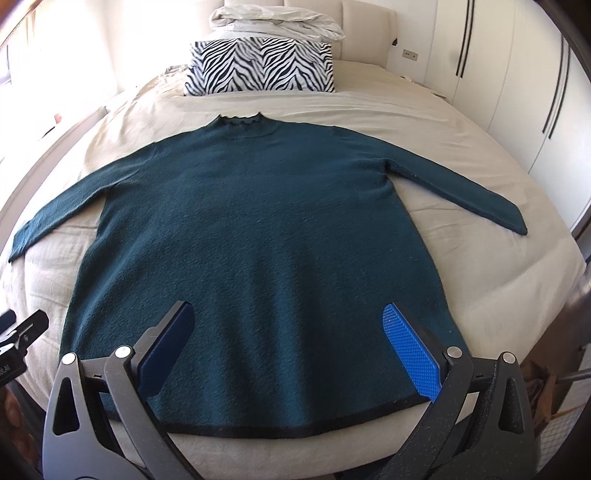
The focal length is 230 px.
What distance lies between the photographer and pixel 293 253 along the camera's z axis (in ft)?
0.937

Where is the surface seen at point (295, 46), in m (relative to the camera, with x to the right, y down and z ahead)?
(0.023, -0.806, 0.718)

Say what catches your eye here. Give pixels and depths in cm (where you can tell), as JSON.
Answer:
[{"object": "beige bed", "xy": [388, 107], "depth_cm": 75.9}, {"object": "folded pale quilt", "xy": [273, 16]}, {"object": "zebra-striped pillow", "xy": [258, 66], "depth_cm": 73.9}, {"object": "dark teal long-sleeved sweater", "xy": [258, 229], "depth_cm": 30.2}]

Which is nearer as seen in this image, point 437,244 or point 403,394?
point 403,394

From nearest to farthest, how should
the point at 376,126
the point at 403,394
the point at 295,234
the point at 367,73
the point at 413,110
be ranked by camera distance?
1. the point at 403,394
2. the point at 295,234
3. the point at 376,126
4. the point at 413,110
5. the point at 367,73

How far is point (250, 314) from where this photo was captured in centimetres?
22.6

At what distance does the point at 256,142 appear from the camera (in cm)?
46.5

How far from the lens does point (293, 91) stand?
79.3cm

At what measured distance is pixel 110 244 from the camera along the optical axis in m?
0.263

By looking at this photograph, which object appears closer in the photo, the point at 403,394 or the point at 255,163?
the point at 403,394

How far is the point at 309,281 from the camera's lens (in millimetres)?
261

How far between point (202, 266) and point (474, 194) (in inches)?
22.83

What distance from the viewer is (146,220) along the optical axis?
30.1cm

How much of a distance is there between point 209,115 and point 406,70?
199.4cm

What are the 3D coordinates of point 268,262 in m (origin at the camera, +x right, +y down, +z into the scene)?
(-0.026, 0.031, 0.273)

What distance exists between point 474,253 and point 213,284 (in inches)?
17.05

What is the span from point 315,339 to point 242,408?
0.333ft

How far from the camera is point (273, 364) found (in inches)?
7.68
